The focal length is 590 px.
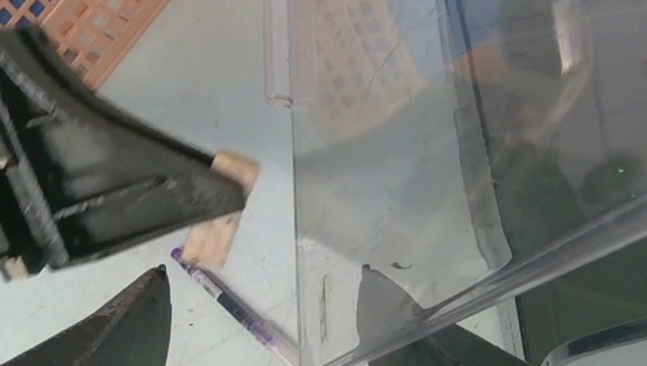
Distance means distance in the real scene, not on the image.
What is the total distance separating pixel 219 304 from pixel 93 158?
223mm

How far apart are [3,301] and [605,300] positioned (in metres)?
0.471

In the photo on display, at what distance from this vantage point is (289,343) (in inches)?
16.29

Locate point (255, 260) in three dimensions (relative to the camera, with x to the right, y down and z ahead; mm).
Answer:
(-53, 60, 446)

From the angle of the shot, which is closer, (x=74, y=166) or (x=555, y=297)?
(x=74, y=166)

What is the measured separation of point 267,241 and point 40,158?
0.240 metres

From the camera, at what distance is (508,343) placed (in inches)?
14.91

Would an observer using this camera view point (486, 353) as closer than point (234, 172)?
Yes

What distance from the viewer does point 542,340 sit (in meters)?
0.380

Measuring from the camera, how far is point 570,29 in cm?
33.0

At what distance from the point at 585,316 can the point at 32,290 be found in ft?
1.411

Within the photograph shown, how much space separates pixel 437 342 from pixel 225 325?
0.355 m

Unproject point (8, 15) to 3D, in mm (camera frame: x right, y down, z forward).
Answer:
(-297, -158, 535)

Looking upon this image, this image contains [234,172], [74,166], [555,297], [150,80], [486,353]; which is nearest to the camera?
[486,353]

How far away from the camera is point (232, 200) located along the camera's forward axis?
25.0cm

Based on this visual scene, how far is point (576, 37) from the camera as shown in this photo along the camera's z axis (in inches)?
12.90

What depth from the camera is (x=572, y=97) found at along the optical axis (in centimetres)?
31.4

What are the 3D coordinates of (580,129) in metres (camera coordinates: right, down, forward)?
(0.127, -0.026, 0.305)

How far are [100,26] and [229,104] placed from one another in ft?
0.471

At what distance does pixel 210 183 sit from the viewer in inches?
9.70

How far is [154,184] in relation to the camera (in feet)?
0.794

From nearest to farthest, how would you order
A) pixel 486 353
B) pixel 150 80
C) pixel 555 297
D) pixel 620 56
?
pixel 486 353, pixel 620 56, pixel 555 297, pixel 150 80

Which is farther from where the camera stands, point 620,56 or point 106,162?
point 620,56
